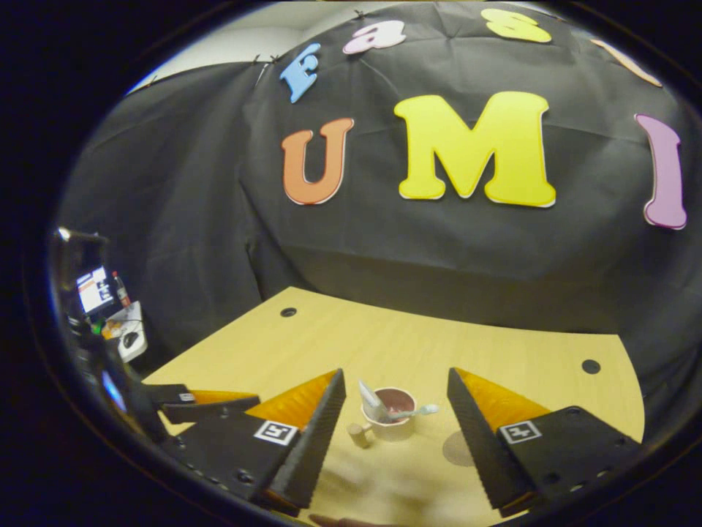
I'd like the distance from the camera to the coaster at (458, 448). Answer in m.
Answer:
About 0.22 m from the camera.
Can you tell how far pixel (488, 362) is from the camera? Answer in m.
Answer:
0.38 m.
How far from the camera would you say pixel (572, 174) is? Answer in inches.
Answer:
Pixel (572, 174) sits about 12 in away.
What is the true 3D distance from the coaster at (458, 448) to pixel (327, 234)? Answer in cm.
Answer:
About 68 cm apart.
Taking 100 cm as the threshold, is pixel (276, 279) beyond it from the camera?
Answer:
no
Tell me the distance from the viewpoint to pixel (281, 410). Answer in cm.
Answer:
Roughly 9 cm from the viewpoint.
